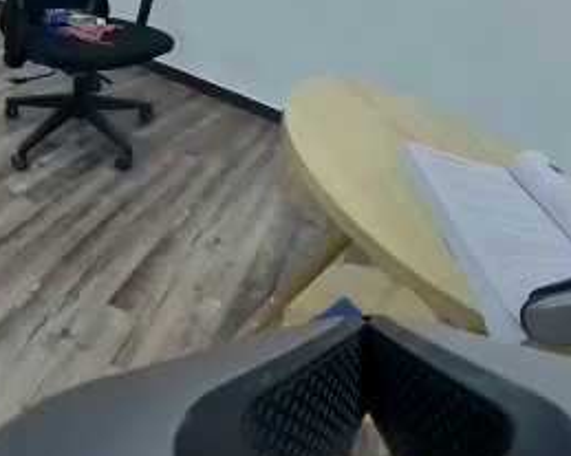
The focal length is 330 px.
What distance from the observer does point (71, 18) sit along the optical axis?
108.0 centimetres

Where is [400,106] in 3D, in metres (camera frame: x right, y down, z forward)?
(0.186, -0.199, 0.500)

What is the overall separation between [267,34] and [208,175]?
86.5 centimetres

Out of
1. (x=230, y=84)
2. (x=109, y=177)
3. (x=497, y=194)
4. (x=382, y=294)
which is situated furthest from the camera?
(x=230, y=84)

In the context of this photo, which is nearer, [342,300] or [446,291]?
[446,291]

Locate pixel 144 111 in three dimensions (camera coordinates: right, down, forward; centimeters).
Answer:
(-67.9, -52.1, 149.6)

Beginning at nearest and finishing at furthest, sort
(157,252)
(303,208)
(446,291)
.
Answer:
(446,291) → (157,252) → (303,208)

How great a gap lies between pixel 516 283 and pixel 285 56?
175.1 cm

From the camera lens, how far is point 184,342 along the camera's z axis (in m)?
0.886

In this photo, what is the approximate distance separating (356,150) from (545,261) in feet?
0.701

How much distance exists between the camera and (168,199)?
1235mm

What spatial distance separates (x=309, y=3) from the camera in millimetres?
1453

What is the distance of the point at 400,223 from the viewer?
0.842ft

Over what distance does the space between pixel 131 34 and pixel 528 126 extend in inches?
78.78

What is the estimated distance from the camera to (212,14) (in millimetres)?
1625

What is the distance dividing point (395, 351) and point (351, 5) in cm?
175.7

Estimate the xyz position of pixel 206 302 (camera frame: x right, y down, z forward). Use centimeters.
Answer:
(-22.8, 21.6, 98.4)

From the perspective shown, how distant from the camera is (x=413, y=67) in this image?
1.496m

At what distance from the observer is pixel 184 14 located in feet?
5.465

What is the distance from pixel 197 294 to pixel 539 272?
907mm

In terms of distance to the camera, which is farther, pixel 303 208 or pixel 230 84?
pixel 230 84

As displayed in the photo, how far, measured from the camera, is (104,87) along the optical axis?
1.642 metres
